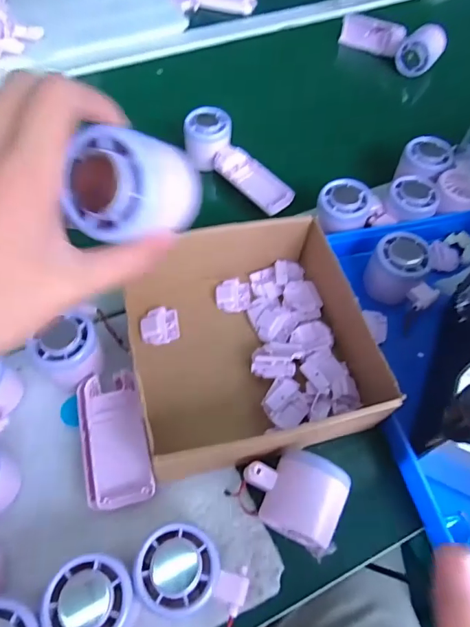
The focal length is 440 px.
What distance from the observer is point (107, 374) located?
1.308 feet

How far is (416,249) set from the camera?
43.2 cm

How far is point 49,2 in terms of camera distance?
801mm

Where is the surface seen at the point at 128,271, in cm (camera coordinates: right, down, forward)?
(-5.5, -2.2, 23.0)

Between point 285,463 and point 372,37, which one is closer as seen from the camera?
point 285,463

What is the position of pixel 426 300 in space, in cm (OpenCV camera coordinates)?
(18.5, -1.2, 42.8)

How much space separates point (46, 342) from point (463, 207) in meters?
0.439

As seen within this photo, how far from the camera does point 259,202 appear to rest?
1.724 feet

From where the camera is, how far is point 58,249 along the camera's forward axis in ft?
0.656

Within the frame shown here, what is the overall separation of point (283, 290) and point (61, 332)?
0.709 feet

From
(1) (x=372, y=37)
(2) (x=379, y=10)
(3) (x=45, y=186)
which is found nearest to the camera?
(3) (x=45, y=186)

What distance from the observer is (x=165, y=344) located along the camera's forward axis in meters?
0.422

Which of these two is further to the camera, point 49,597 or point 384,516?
point 384,516

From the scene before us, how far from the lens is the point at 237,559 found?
0.335 metres

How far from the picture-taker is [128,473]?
345mm

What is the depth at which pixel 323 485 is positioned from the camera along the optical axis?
0.324 m

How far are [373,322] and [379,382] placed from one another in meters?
0.099

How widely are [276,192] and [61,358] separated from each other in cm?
31.2

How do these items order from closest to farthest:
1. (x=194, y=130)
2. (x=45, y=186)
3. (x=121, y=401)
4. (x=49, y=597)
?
(x=45, y=186) → (x=49, y=597) → (x=121, y=401) → (x=194, y=130)

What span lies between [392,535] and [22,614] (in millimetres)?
301

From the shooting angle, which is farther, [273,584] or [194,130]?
[194,130]

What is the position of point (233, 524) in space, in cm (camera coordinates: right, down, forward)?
(-0.1, 16.5, 34.8)

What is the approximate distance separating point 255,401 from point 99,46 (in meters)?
0.657
